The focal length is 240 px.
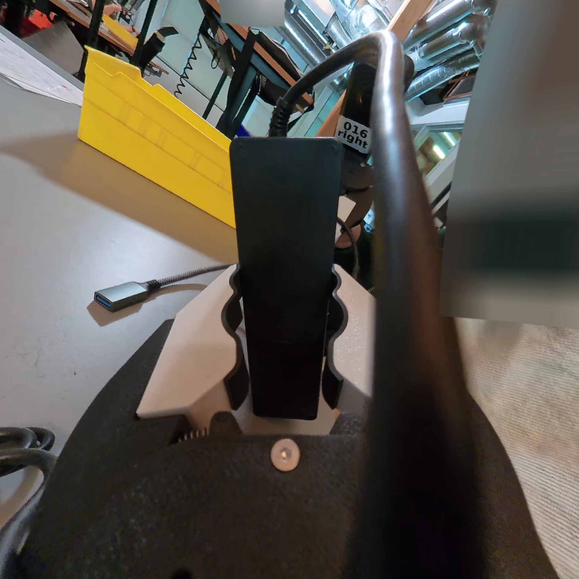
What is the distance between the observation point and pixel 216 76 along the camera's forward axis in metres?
4.931

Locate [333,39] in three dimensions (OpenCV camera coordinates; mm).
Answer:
(752, -4305, 4190)

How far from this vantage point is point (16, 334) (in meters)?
0.125

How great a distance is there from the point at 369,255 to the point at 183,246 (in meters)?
0.234

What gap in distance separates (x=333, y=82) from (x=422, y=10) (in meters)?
2.735

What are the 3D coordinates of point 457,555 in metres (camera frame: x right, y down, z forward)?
(0.027, 0.042, 0.038)

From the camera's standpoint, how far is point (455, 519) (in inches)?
1.65

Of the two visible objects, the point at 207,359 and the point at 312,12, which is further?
the point at 312,12

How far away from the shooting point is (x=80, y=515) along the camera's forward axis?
0.045 meters

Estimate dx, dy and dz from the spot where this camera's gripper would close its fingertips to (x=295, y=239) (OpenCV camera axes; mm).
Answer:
(3, -8, -42)

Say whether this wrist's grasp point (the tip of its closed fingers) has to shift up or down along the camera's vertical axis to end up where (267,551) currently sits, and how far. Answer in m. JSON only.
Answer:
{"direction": "down", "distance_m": 0.056}

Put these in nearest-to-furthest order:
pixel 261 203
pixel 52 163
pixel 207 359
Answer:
pixel 207 359 → pixel 261 203 → pixel 52 163

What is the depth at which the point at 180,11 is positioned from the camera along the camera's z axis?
4752 millimetres

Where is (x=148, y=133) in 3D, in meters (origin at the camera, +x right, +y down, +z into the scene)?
(-0.191, -0.211, 0.329)

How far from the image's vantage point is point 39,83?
379 mm

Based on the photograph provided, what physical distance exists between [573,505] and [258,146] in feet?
0.859

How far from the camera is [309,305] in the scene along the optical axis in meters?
0.123

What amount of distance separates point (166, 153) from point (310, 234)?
1.135ft

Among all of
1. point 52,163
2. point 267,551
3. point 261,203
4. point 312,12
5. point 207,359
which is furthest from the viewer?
point 312,12

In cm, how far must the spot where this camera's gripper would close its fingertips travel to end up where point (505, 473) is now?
12.3

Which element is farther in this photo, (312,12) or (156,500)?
(312,12)

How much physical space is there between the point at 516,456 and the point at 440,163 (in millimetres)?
3510

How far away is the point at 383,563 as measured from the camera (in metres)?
0.038

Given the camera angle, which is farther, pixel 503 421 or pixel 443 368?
pixel 503 421

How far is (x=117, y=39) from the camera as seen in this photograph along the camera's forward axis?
260.5 cm

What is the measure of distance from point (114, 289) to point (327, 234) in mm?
158

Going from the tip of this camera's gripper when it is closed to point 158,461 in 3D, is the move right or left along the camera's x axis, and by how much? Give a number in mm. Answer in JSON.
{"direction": "left", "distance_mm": 27}
